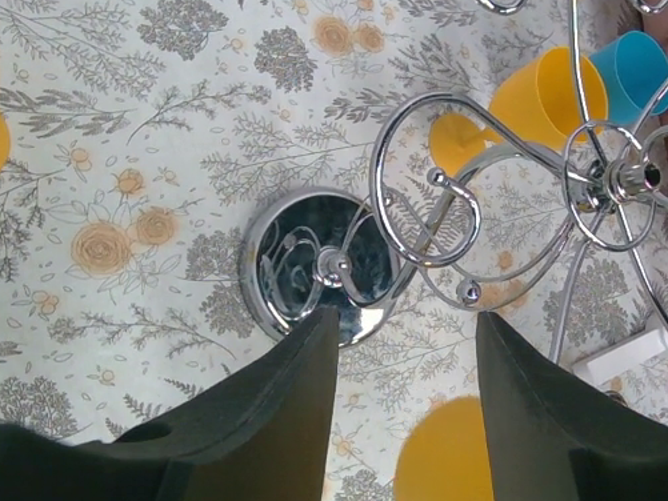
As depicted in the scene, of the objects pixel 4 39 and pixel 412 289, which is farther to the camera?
pixel 412 289

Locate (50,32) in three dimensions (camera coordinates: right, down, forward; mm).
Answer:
(-210, -163, 459)

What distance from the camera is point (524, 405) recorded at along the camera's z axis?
0.08 m

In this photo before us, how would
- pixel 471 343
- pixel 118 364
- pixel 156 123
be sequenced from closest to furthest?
pixel 118 364
pixel 156 123
pixel 471 343

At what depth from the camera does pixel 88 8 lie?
1.550 ft

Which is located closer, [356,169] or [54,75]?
[54,75]

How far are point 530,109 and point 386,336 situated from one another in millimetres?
241

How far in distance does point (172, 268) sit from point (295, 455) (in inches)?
15.42

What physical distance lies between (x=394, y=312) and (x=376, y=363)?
0.05m

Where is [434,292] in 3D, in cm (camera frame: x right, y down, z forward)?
(10.1, 4.2, 56.4)

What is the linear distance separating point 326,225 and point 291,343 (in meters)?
0.39

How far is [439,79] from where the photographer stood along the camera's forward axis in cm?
60.6

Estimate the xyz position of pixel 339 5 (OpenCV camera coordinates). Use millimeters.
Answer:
(7, -241, 567)

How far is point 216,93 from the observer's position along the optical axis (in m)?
0.50

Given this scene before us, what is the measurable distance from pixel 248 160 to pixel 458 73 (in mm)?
263

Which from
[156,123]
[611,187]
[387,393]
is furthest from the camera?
[387,393]

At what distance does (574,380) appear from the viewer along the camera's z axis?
3.62 inches

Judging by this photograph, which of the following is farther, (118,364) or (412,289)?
(412,289)

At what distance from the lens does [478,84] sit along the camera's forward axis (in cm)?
62.8

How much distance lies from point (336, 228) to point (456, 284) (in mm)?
150

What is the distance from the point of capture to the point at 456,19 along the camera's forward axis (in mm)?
629

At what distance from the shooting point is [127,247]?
459 millimetres

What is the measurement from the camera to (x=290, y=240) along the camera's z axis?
491mm
